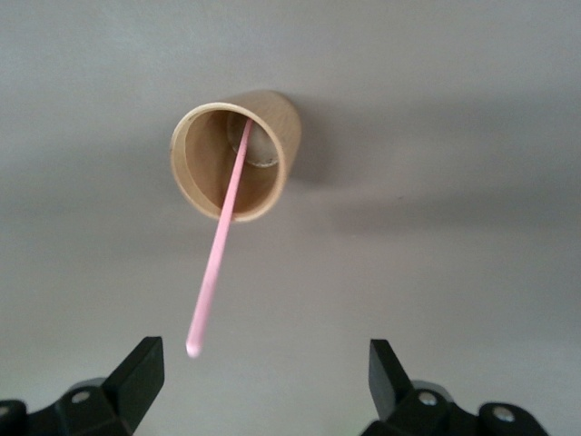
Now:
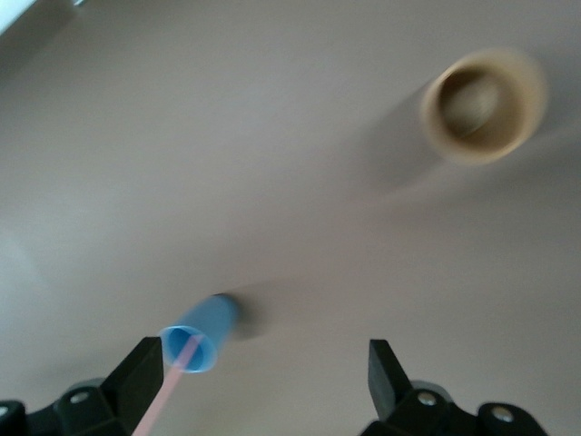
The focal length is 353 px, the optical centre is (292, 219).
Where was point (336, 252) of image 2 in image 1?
[111, 240]
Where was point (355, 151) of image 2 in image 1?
[142, 136]
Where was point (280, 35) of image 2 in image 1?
out of view
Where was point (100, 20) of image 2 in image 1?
out of view
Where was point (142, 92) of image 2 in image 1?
out of view
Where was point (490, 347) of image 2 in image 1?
[252, 361]
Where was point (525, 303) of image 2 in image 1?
[288, 330]
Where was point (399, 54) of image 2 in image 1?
[204, 40]
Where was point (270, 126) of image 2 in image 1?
[40, 72]
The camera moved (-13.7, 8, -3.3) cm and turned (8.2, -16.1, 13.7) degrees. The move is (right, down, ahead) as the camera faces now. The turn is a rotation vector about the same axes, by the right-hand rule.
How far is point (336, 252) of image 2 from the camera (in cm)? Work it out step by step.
Same point in image 1: (111, 240)
Lens distortion: small
Without the rotation = (111, 240) rotated by (-8.2, 16.1, -13.7) degrees = (234, 315)
Parallax in x = 234 − 336 = -102 px
Pixels from centre = 234 − 292 = -58 px
Depth = (focal length × move right − pixels from centre × move ahead) / parallax = (353 × (-13.7) − (-58) × (-3.3)) / (-102) = (-4836.1 − 191.4) / (-102) = -5027.5 / (-102) = 49.3 cm
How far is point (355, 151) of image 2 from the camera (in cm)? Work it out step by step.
Same point in image 1: (142, 136)
Lens distortion: small
Without the rotation = (142, 136) rotated by (-8.2, 16.1, -13.7) degrees = (242, 215)
Parallax in x = 242 − 355 = -113 px
Pixels from centre = 242 − 292 = -50 px
Depth = (focal length × move right − pixels from centre × move ahead) / parallax = (353 × (-13.7) − (-50) × (-3.3)) / (-113) = (-4836.1 − 165) / (-113) = -5001.1 / (-113) = 44.3 cm
